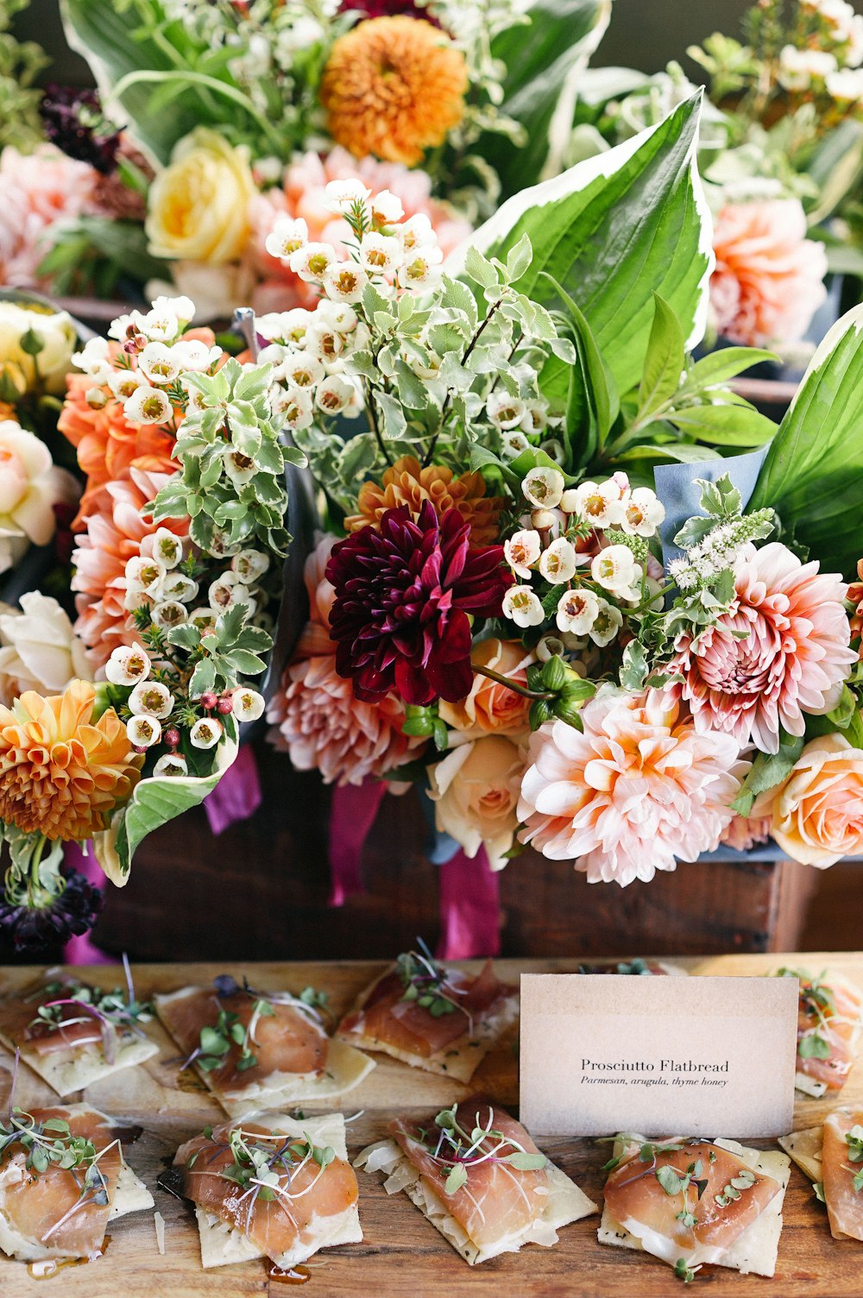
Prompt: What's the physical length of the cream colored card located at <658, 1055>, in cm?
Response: 9.6 cm

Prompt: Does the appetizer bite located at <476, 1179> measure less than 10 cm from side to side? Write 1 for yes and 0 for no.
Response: 1

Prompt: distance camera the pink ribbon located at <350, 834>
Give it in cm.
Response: 63.5 cm

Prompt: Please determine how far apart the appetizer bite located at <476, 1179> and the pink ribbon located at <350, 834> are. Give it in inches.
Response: 6.4 in

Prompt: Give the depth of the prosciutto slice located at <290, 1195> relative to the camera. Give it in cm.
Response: 51.4 cm

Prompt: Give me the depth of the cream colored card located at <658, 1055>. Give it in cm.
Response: 53.5 cm

